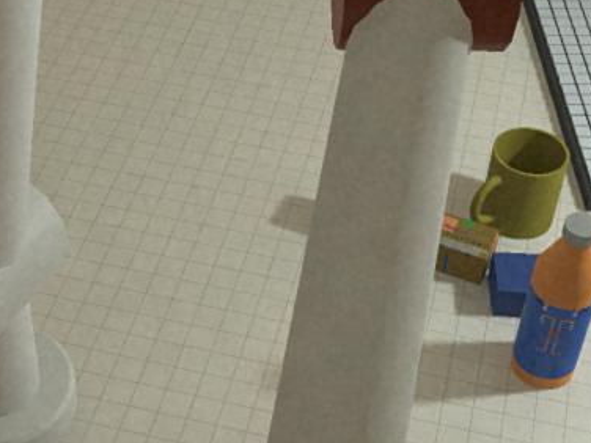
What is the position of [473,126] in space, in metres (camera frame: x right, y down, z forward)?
(0.200, -0.107, 1.439)

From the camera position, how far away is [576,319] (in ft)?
3.615

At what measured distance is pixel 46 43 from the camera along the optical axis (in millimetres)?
1516

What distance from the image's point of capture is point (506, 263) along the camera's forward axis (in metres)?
1.232

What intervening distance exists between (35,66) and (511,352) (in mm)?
571

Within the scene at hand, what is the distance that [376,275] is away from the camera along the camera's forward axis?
52.8 cm

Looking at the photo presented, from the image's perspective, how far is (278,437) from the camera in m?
0.518

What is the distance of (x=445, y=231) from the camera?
1256mm

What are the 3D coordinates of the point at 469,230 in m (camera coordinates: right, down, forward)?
(0.171, 0.009, 1.259)

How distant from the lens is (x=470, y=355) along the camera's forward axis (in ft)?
3.907

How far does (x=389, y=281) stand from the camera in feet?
1.736

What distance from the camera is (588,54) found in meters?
1.521

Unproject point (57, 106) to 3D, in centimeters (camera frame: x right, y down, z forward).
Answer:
(-27.1, -13.2, 143.0)
